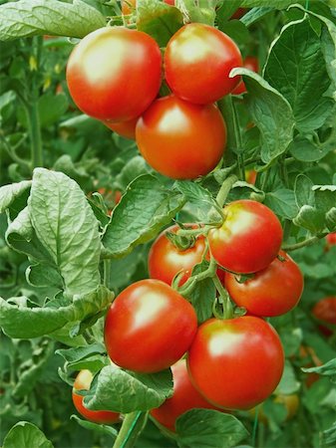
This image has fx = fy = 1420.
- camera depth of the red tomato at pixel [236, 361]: 1019 mm
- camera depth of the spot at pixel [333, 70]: 1019 mm
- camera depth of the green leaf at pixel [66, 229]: 973 mm
